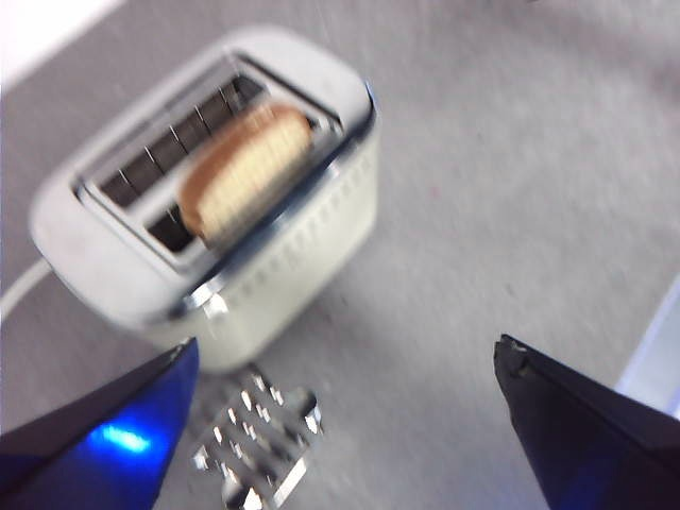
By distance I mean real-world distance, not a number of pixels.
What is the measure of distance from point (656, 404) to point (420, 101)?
401 millimetres

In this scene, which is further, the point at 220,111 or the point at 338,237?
the point at 338,237

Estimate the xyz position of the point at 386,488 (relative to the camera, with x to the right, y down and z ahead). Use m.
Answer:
(0.033, 0.200, 0.417)

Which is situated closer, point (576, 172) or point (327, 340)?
point (327, 340)

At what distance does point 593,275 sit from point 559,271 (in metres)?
0.032

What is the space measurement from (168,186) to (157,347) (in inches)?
8.09

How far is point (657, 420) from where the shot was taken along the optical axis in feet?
0.234

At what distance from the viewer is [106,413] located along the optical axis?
7.5 cm

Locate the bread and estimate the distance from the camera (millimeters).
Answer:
(247, 170), 302 millimeters

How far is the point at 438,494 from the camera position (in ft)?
1.355

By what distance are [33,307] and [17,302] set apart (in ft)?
0.063

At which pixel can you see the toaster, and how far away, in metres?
(128,273), 0.313 metres

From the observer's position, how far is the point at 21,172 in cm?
56.3

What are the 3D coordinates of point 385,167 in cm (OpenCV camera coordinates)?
(4.2, -10.1, 54.8)

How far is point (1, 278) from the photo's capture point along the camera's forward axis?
51.4cm

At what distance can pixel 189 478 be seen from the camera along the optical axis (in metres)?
0.077

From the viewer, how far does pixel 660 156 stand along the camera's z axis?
53.4cm

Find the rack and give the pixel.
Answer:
[259, 445]

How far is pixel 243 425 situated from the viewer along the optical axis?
102 mm

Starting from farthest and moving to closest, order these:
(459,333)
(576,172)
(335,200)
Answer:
1. (576,172)
2. (459,333)
3. (335,200)
